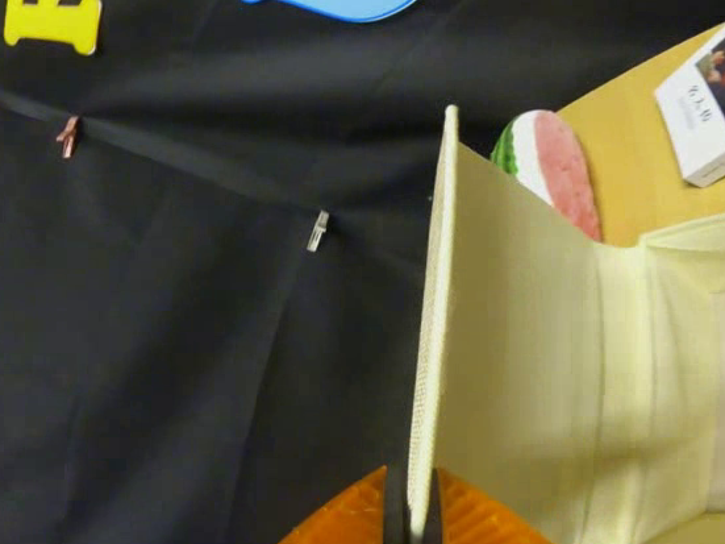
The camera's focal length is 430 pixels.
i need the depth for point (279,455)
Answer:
82.2 centimetres from the camera.
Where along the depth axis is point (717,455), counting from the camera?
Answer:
About 25.9 centimetres.
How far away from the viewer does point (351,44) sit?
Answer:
Maybe 70.5 centimetres.
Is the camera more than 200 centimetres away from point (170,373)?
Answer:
nope
